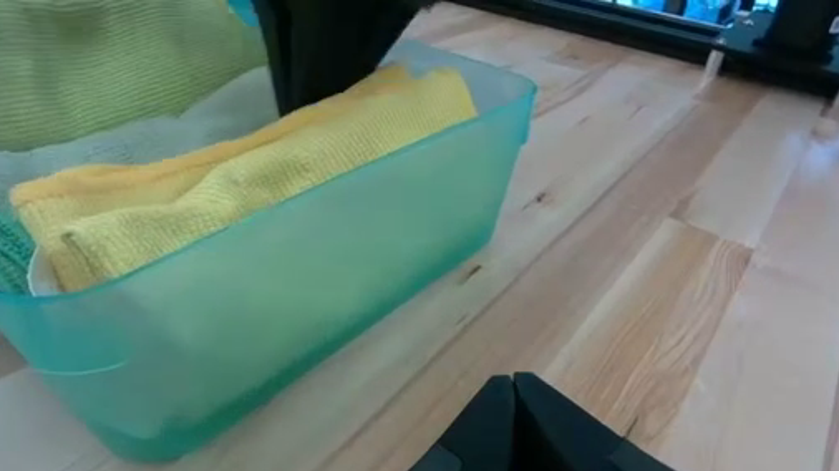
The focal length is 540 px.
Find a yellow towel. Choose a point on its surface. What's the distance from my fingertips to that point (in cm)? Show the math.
Where the fingertips would meet: at (508, 399), depth ~ 11.0 cm
Yellow towel: at (239, 158), depth ~ 15.8 cm
Forward = object depth - fingertip depth = 15.8 - 11.0 = 4.8 cm
Right of the fingertips ~ -7.5 cm
Down from the fingertips ~ -6.2 cm
Total distance = sqrt(forward**2 + right**2 + down**2) = sqrt(4.8**2 + (-7.5)**2 + (-6.2)**2) = 10.9 cm
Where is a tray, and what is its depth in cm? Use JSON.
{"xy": [290, 282], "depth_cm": 14.7}
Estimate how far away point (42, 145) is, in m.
0.19
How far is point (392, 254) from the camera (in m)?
0.18
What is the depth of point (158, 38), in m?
0.22
